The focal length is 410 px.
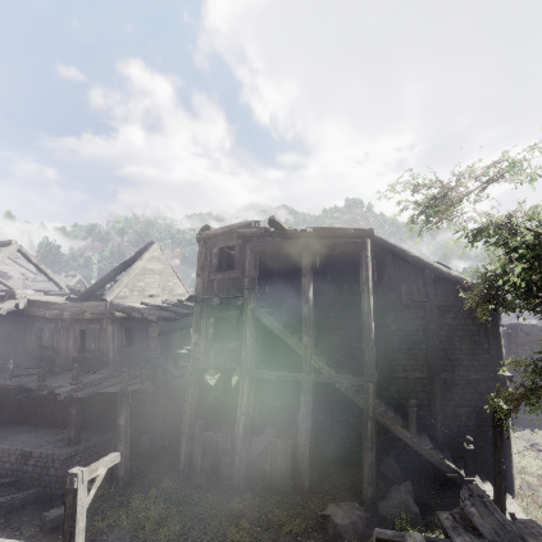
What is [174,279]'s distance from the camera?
986 inches

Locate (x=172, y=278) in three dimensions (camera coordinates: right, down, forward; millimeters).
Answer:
(-5787, 543, 24744)

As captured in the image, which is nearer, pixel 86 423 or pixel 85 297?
pixel 86 423

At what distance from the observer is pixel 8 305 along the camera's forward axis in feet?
62.9

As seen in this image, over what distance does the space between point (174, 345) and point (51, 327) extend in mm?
7031

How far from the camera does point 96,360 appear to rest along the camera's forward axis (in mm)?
18850

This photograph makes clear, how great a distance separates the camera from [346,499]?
14.5 meters

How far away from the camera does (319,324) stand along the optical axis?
1762 cm

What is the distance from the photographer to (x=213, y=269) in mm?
16848

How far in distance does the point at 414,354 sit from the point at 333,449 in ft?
17.0

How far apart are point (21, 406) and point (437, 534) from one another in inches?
719

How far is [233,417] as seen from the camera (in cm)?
2077

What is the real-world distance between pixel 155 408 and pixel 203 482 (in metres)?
3.93

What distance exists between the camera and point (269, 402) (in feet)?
58.0

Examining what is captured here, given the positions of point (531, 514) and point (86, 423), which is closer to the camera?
point (531, 514)

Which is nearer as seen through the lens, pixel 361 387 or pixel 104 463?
pixel 104 463

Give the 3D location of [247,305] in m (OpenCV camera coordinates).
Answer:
(-0.86, 1.41, 16.11)

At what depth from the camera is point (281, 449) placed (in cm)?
1515

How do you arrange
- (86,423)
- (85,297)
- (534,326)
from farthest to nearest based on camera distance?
(534,326)
(85,297)
(86,423)

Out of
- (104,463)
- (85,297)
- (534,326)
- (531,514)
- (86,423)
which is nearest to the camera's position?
(104,463)

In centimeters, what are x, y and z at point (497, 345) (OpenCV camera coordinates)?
(901, 300, 1572)

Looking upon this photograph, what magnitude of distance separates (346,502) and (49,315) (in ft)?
49.8

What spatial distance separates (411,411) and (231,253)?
1091 centimetres
